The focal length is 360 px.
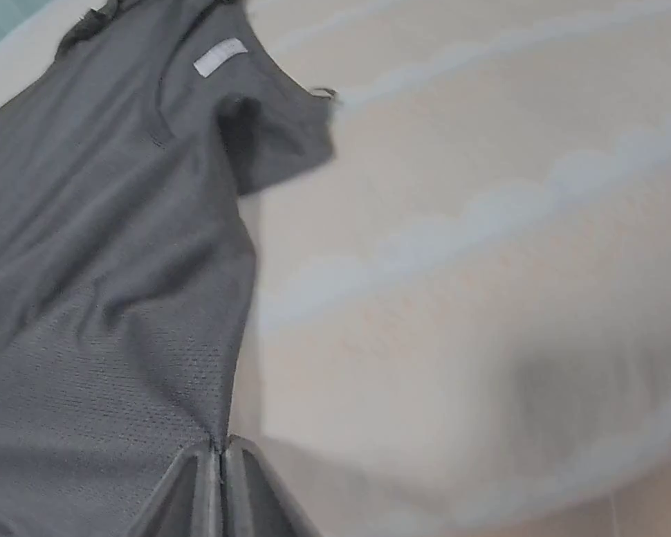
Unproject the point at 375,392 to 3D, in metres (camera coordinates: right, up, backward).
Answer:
(0.012, -0.033, -0.096)

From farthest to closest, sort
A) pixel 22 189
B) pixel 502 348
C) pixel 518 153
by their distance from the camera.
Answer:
pixel 22 189 > pixel 518 153 > pixel 502 348

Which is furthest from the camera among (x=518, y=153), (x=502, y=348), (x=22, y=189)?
(x=22, y=189)

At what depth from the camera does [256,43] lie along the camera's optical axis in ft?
0.63

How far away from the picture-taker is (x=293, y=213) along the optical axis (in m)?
0.13

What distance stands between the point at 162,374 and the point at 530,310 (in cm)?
11.1

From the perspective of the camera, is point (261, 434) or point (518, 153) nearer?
point (261, 434)

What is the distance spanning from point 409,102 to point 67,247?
159 mm

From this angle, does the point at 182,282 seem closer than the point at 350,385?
No

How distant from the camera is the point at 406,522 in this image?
0.298ft

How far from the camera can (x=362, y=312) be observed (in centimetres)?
10.5

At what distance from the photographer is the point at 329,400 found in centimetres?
9.7

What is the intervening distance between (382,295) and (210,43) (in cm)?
20.5

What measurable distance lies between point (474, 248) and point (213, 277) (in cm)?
8.3

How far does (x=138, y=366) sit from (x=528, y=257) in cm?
12.6

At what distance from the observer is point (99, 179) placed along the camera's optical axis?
0.15 meters

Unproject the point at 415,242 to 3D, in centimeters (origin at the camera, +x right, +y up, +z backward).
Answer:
(2.4, 0.8, -11.1)

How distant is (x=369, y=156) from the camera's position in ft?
0.43

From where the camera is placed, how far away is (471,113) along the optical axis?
5.12 inches

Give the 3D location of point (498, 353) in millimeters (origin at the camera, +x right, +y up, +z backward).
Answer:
(43, -22, -94)

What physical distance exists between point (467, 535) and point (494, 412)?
38 mm

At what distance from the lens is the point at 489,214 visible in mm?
110

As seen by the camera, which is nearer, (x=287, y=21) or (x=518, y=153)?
(x=518, y=153)
